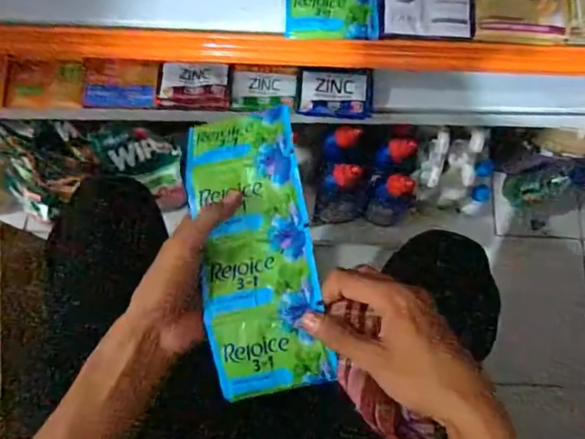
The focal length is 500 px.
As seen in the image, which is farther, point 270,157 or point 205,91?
point 205,91

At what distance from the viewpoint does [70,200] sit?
0.79 metres

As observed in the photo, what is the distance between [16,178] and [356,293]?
0.70 meters

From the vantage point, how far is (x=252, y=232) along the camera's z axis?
0.41 meters

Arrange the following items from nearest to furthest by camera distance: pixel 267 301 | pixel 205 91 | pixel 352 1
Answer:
pixel 267 301, pixel 352 1, pixel 205 91

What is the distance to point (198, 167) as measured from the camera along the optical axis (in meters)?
0.42

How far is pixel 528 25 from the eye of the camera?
0.51 metres

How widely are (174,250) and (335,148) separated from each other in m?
0.48

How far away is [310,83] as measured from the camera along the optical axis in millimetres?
644

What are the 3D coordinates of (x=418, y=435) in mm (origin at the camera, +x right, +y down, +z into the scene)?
(87, 150, 346)

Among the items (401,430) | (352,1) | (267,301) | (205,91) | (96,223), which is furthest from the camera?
(96,223)

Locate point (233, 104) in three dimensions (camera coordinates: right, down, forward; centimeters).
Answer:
(-7.7, -15.0, 64.9)

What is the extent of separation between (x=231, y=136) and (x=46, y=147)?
0.51 metres

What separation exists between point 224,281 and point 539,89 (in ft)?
1.65

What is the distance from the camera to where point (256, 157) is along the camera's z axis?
1.374 ft

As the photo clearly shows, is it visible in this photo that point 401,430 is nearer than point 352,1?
Yes

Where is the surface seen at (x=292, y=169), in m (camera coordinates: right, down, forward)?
(0.000, -0.041, 0.410)

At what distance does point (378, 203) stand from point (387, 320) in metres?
0.50

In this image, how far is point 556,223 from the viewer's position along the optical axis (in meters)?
0.95

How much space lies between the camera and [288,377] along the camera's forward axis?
0.38 metres

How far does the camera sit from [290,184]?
409 millimetres

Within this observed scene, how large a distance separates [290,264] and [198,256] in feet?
0.24

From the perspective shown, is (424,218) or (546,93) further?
(424,218)
